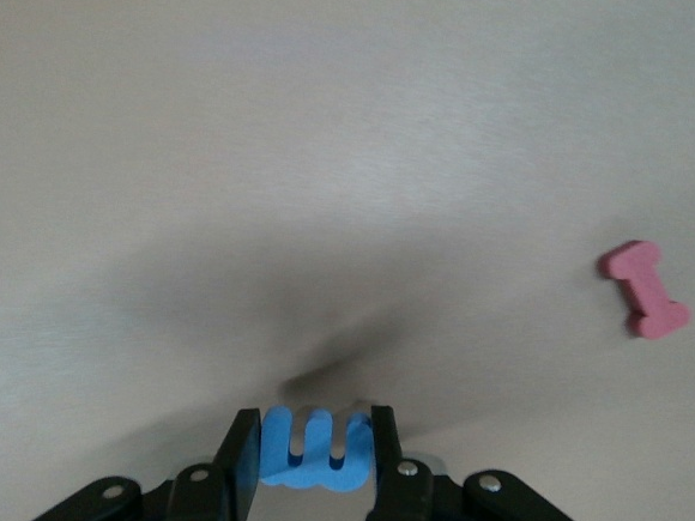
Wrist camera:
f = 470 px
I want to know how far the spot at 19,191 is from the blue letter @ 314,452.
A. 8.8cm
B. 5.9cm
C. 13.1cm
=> C
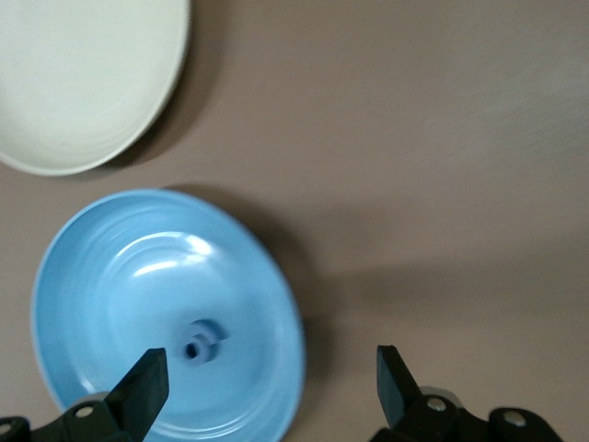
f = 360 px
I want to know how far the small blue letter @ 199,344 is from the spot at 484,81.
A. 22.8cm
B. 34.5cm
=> A
